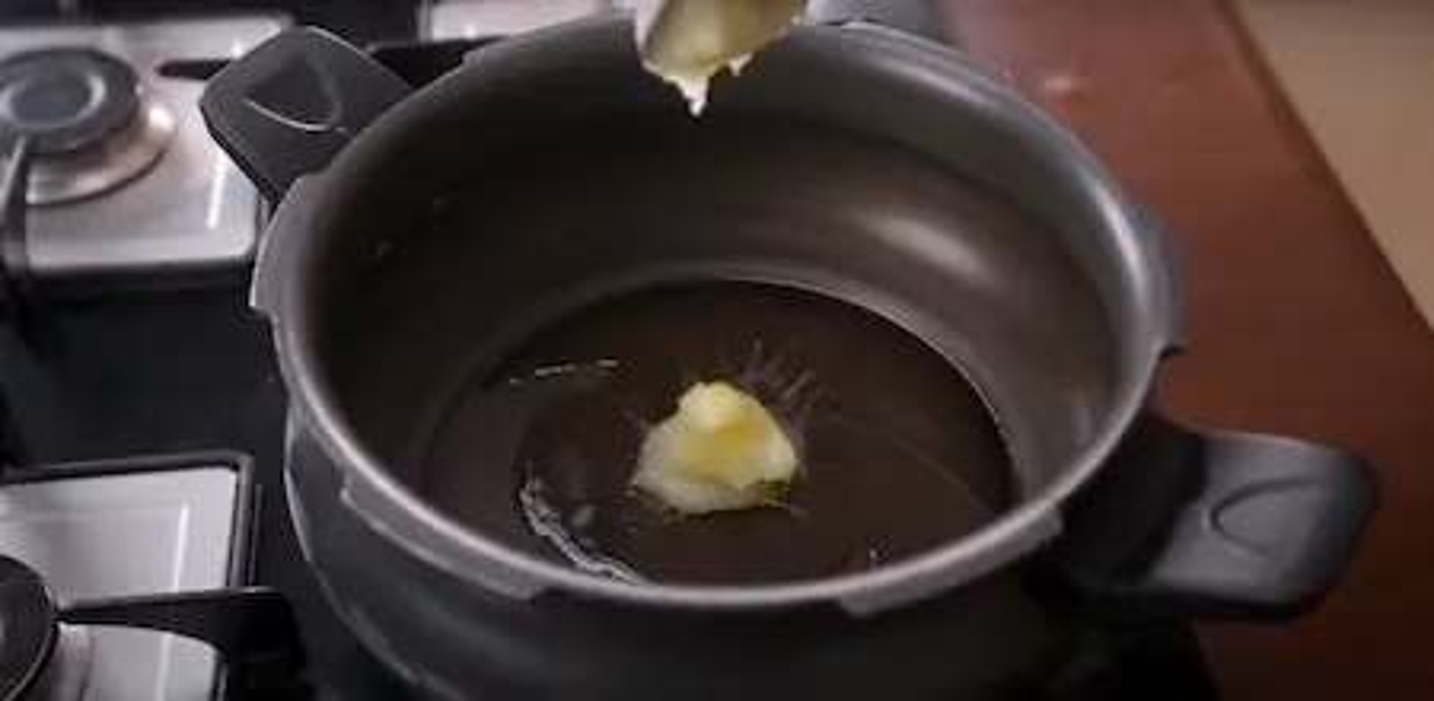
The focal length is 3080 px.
Question: How much is the distance from the pot rim at (709, 597) to the melting ghee cube at (715, 454) (millimetres)? Number only.
Answer: 122

Question: Give an estimate of the distance between the surface at (317, 272) and the black plastic handle at (1212, 527). Answer in millimetres. Number only.
Answer: 231

Question: depth of the black plastic handle at (1212, 527)
Answer in millimetres. Number only.
Answer: 723

Question: Between the surface at (689, 460) and the pot rim, which is nearer the lens?
Answer: pot rim

Question: distance camera the melting ghee cube at (715, 454)
Answer in millimetres. Number only.
Answer: 801

Question: quick q: the surface at (317, 272) under 400 mm from the cam?
Answer: no

